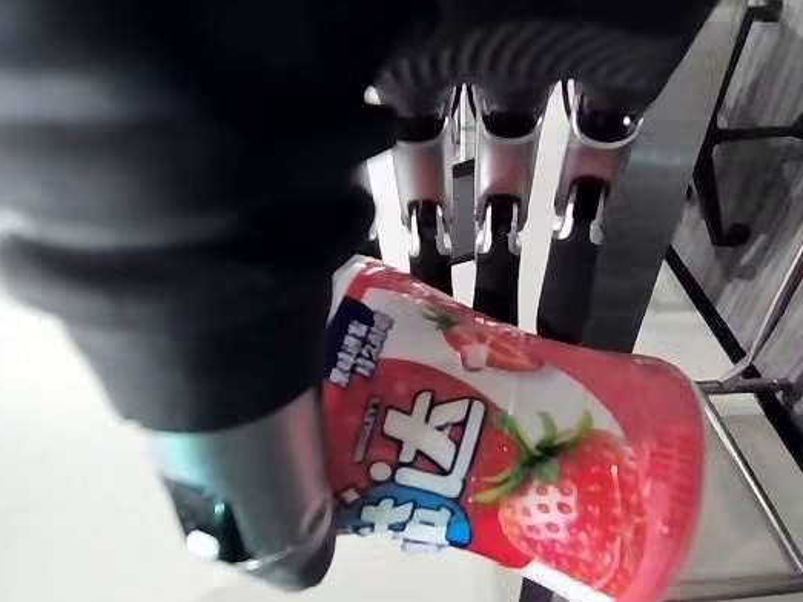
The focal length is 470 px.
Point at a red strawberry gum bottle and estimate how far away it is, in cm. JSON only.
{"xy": [535, 453], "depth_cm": 9.5}
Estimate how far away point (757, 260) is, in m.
1.111
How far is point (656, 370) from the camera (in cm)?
10.7
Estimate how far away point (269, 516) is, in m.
0.075
